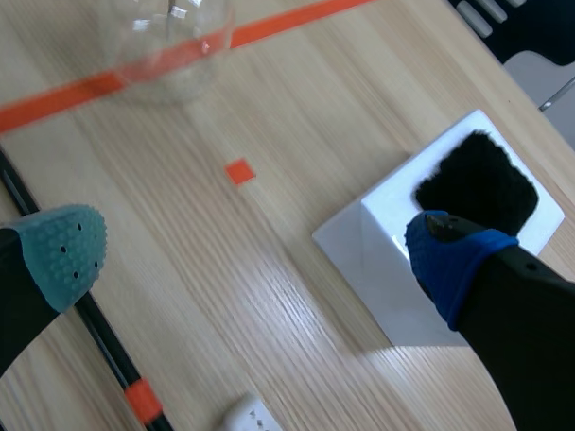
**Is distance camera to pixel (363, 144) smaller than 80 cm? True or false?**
true

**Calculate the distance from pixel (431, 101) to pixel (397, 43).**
8.0 cm

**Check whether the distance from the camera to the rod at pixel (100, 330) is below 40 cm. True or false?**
true

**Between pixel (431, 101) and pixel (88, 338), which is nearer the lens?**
pixel (88, 338)

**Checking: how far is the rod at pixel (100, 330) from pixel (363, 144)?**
26.4 cm

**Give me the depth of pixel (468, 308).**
8.8 cm

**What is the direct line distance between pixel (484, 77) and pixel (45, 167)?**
47.4 cm

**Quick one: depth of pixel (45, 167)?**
25.4 cm

